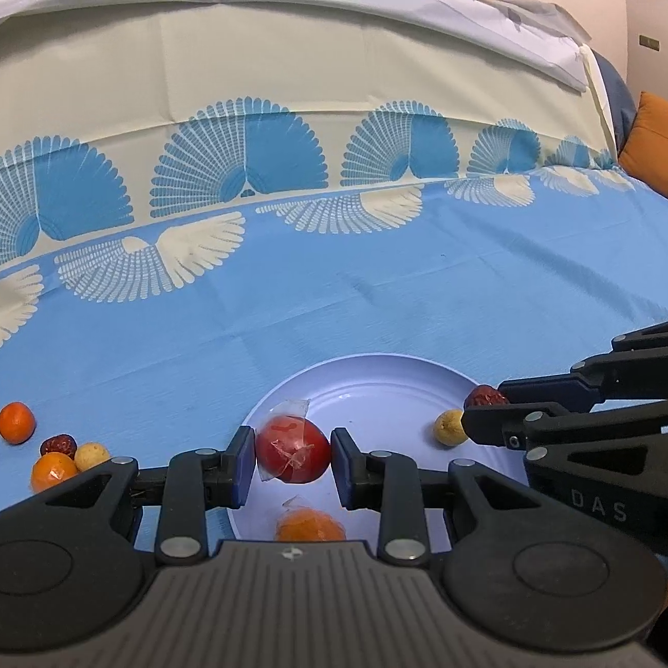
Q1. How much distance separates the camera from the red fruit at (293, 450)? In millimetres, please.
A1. Roughly 146 millimetres.

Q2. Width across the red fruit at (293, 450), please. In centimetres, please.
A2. Roughly 3.1 centimetres.

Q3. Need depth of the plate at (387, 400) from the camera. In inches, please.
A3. It's roughly 11.5 inches from the lens.

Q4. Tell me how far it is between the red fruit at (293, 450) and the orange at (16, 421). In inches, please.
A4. The distance is about 10.7 inches.

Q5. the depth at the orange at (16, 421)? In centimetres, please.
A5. The depth is 26.5 centimetres.

